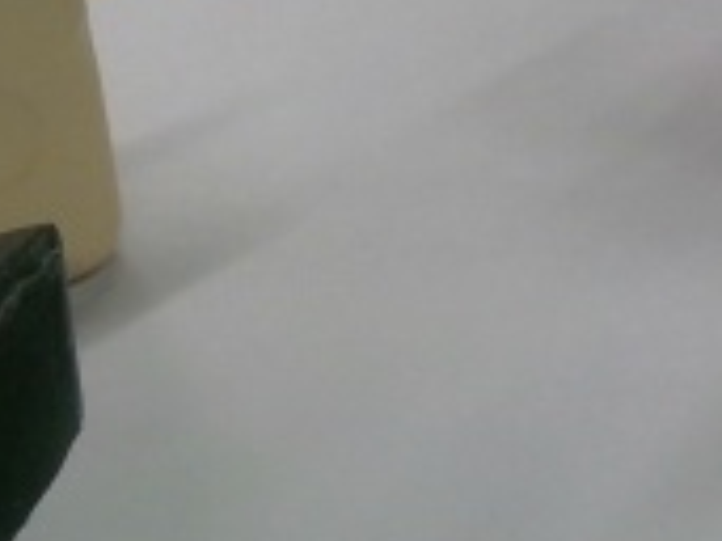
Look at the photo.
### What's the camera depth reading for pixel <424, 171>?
35 cm

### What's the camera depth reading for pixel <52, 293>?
9 cm

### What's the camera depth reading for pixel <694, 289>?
29 cm

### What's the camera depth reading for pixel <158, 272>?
30 cm

